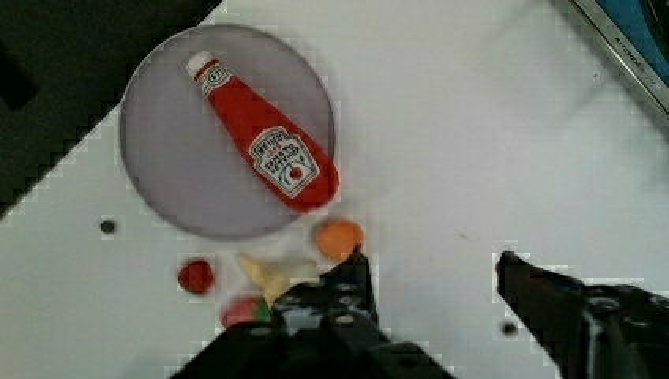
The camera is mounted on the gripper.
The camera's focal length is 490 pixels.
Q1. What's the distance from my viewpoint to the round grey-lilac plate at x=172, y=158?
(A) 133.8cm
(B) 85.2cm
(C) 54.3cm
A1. C

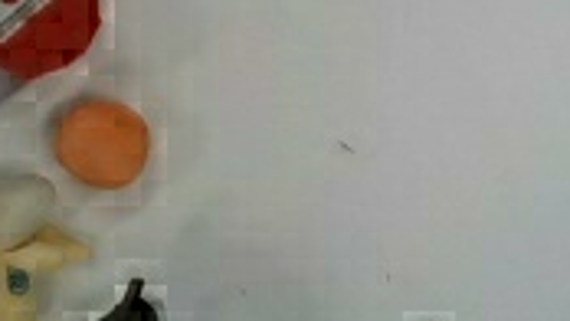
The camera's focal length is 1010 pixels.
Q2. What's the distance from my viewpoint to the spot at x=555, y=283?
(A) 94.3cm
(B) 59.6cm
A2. B

